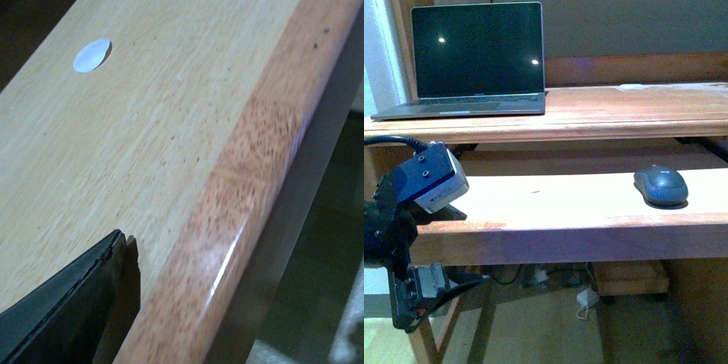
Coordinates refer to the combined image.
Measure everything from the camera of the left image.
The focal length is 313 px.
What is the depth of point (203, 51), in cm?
13.5
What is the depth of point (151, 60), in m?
0.14
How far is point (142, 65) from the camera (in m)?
0.14
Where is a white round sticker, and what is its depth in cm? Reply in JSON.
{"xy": [92, 55], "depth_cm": 16.2}
